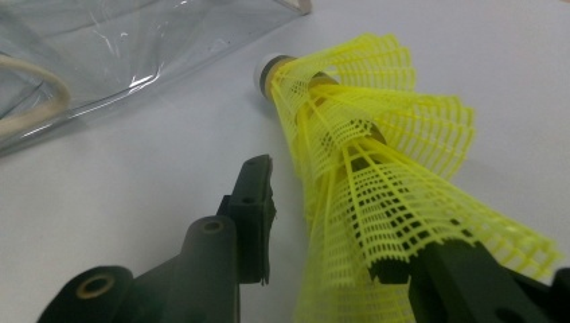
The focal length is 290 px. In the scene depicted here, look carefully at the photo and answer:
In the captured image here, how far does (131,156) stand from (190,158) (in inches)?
1.25

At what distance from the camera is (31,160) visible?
0.152 m

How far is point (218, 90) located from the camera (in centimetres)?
18.0

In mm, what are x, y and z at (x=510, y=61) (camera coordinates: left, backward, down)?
(-143, -184, -63)

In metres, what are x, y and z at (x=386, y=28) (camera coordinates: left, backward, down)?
(-0.075, -0.214, -0.097)

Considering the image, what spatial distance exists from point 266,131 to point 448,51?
0.136m

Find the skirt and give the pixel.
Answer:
(377, 176)

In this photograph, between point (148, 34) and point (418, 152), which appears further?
point (148, 34)

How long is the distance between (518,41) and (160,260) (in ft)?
0.831

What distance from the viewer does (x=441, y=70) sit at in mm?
182

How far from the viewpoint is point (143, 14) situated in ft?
0.796

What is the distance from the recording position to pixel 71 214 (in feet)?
0.433

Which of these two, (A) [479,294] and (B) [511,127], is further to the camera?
(B) [511,127]

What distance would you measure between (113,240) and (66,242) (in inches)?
0.80

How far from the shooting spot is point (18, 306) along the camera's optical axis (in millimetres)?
109

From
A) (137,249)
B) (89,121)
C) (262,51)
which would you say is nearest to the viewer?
(137,249)

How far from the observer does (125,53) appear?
20.9 cm

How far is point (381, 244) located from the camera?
72mm
